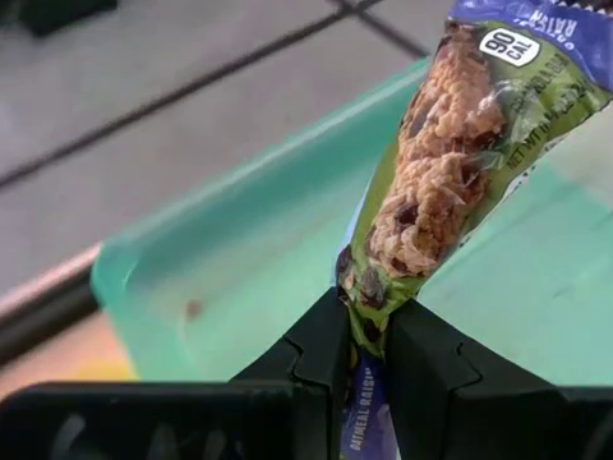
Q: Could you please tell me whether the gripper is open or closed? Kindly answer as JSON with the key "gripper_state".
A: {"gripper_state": "closed"}
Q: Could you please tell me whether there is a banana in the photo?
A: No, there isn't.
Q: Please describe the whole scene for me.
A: A black gripper is holding a wrapped oatmeal raisin snack bar in green and purple packaging. Behind it is a blurry teal tray, and a grey surface with dark lines is visible in the background.
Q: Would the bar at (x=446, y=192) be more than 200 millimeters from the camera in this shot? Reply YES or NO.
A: NO
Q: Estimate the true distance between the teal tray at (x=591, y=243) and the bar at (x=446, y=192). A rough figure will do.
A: 189 millimeters
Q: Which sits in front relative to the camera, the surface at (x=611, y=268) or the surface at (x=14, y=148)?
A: the surface at (x=611, y=268)
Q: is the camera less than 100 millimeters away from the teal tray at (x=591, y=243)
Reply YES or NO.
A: NO
